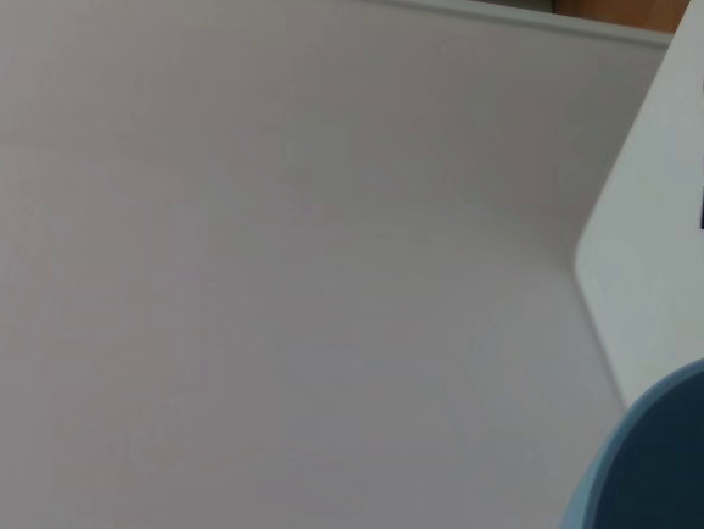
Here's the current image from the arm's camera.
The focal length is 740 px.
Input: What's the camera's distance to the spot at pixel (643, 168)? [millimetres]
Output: ~615 mm
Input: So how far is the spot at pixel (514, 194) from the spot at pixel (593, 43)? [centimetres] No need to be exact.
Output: ~42 cm
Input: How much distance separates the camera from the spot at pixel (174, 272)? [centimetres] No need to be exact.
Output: ~61 cm
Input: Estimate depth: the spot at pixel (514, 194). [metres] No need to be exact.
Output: ~0.80 m
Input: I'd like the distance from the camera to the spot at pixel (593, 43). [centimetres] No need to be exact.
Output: ~109 cm
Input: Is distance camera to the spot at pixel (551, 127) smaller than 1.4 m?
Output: yes
